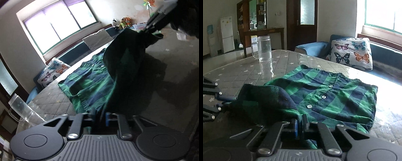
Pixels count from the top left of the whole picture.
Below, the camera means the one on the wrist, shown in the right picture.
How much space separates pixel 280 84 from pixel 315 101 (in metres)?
0.141

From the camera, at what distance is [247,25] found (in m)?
4.359

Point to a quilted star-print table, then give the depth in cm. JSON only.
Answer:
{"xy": [398, 121], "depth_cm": 25.6}

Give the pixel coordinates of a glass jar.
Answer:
[264, 50]

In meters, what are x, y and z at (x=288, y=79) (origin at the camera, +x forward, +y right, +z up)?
(0.419, -0.052, 0.005)

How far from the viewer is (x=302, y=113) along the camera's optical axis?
28.5 cm

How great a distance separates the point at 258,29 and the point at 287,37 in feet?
3.107

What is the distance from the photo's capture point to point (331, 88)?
1.328 feet

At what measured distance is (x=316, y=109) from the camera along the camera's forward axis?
12.22 inches

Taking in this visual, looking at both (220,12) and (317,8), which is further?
(220,12)

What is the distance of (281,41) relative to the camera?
2.981m

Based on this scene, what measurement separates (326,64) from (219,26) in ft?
16.823

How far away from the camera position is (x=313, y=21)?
2574 millimetres

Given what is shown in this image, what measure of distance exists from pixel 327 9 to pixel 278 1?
1453mm

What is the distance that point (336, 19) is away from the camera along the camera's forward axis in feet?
6.291

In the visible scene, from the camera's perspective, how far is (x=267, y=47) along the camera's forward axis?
2.050 ft

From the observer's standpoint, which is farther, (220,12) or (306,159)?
(220,12)

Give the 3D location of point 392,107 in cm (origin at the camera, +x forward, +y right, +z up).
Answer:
(31.6, 31.3, -8.6)
